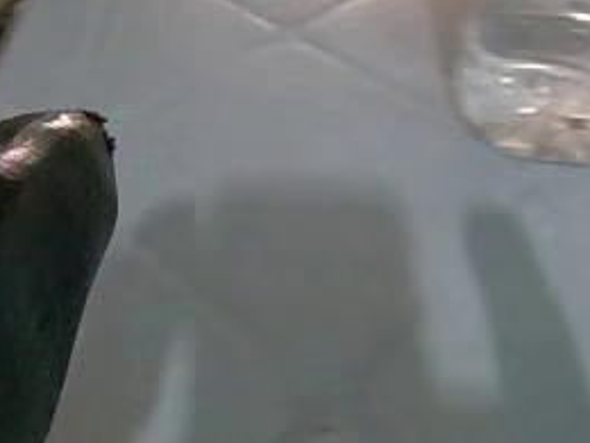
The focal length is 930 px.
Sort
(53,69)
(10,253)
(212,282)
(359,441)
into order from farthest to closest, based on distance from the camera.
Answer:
(53,69) → (212,282) → (359,441) → (10,253)

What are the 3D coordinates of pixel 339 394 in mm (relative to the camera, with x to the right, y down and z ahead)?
(9, 33, 183)

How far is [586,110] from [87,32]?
0.523ft

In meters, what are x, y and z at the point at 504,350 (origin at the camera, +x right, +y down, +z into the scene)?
(0.044, 0.027, 0.194)

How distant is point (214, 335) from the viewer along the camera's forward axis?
19.3cm

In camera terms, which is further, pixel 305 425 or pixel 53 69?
pixel 53 69

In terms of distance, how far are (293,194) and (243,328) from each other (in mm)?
49

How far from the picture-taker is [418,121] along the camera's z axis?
0.264 metres

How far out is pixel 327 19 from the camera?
0.314 metres

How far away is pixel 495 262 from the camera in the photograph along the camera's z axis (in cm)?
21.7

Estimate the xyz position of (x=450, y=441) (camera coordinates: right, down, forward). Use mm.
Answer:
(29, 41, 176)

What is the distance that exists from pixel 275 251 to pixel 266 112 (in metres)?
0.062

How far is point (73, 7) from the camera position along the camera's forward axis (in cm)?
31.3

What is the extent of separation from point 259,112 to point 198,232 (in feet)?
0.187

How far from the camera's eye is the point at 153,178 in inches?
9.25

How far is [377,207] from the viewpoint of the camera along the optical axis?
23.0 cm

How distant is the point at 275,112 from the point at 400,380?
0.103 m

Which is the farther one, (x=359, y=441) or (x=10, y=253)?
(x=359, y=441)

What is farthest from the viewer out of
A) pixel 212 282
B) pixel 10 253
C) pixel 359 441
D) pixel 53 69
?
pixel 53 69

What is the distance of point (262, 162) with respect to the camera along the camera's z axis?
0.243m

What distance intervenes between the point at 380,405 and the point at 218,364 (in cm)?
3.3

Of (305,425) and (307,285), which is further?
(307,285)

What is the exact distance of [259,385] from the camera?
18.3cm
